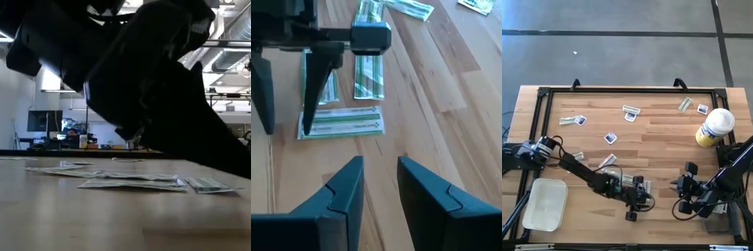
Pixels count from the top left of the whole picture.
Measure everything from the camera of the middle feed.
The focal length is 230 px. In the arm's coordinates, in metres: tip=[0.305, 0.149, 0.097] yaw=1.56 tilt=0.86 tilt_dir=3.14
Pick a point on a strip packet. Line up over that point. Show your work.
Strip packet: pixel (314, 129)
Spot straight below the gripper: (374, 204)
Error right in the picture ~ -0.061 m
Error up in the picture ~ 0.075 m
Picture right, in the arm's axes = (cos(yaw), sin(yaw)) = (cos(1.56), sin(1.56)) = (0.011, 1.000)
Picture up, in the arm's axes = (-sin(yaw), cos(yaw)) = (-1.000, 0.011)
Move = error right * picture right + error up * picture up = -0.061 * (0.011, 1.000) + 0.075 * (-1.000, 0.011) = (-0.076, -0.060) m
Goal = tip + move = (0.305, 0.149) + (-0.076, -0.060) = (0.229, 0.089) m
Length of the move = sqrt((-0.076)**2 + (-0.060)**2) = 0.097 m
Lined up to begin with (within 0.02 m)? 0.097 >= 0.02, so no
